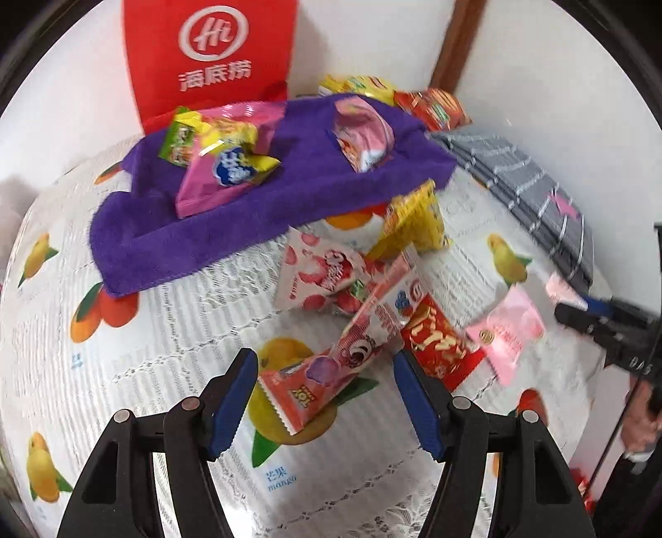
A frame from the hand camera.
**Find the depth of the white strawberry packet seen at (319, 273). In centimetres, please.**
16.7 centimetres

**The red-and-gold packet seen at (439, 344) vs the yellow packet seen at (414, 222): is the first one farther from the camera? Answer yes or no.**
No

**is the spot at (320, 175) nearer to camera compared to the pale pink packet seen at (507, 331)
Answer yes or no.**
No

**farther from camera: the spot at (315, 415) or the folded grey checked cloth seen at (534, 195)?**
The folded grey checked cloth seen at (534, 195)

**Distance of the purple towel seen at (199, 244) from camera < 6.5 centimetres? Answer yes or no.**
No

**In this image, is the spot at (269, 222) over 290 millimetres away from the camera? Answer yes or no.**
No

